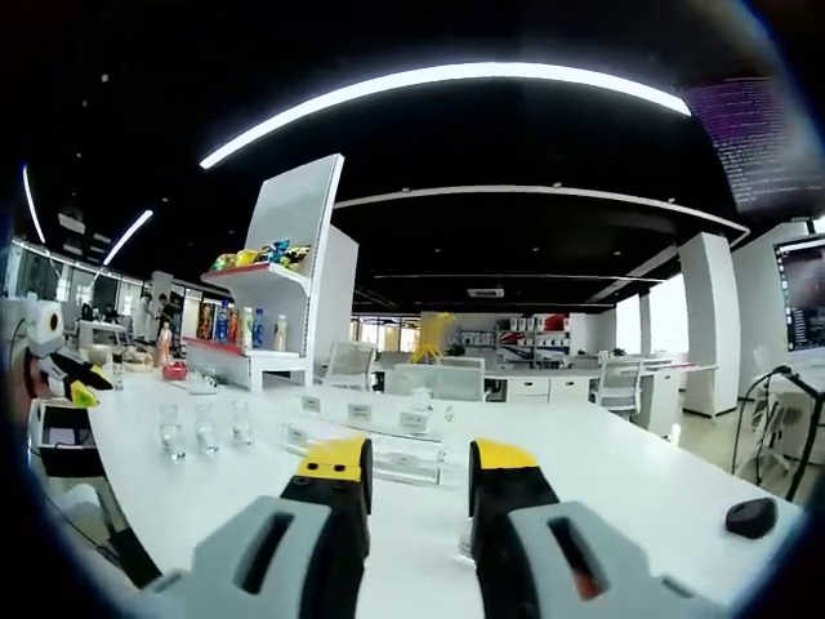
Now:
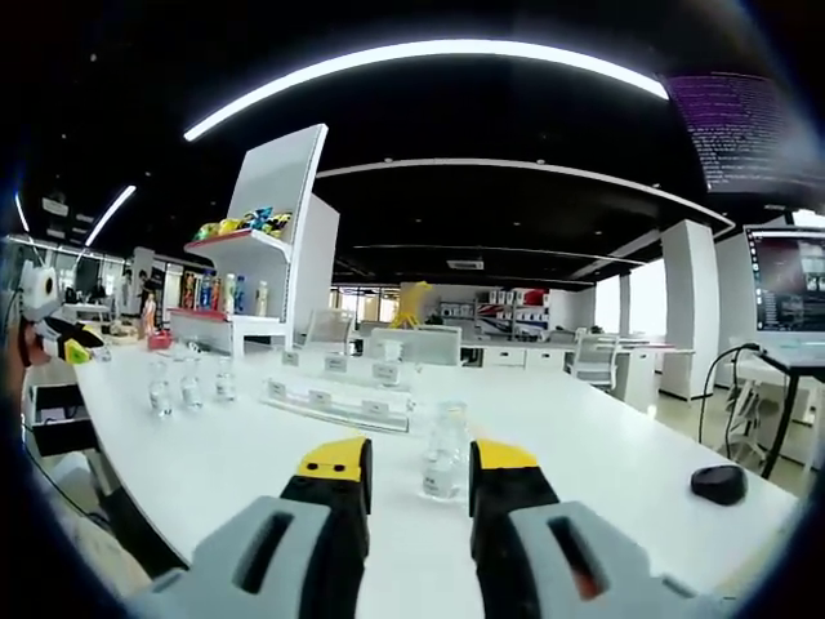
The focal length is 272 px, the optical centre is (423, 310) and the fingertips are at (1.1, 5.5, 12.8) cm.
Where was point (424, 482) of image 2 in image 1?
[460, 546]
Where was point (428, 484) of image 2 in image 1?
[463, 547]
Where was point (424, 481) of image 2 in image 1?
[460, 545]
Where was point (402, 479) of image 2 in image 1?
[435, 541]
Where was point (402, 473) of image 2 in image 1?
[435, 535]
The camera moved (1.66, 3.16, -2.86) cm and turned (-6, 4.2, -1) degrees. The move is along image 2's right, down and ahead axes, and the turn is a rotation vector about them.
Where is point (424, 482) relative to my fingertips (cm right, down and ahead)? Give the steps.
In image 1: (460, 546)
Lens distortion: too large to triangulate
Estimated depth ≈ 25.4 cm
Right of the camera ≈ 0.1 cm
Down from the camera ≈ 18.8 cm
From the fingertips = (right, down, depth) - fingertips = (0.1, 18.8, 25.4) - (1.1, 5.5, 12.8) = (-1.0, 13.3, 12.6) cm
Would the fingertips close on that exact spot? no
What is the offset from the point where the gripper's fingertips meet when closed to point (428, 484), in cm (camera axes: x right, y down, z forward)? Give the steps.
In image 1: (463, 547)
Lens distortion: too large to triangulate
Estimated depth ≈ 25.0 cm
Right of the camera ≈ 0.5 cm
Down from the camera ≈ 18.7 cm
From the fingertips = (right, down, depth) - fingertips = (0.5, 18.7, 25.0) - (1.1, 5.5, 12.8) = (-0.6, 13.2, 12.2) cm
Would the fingertips close on that exact spot? no
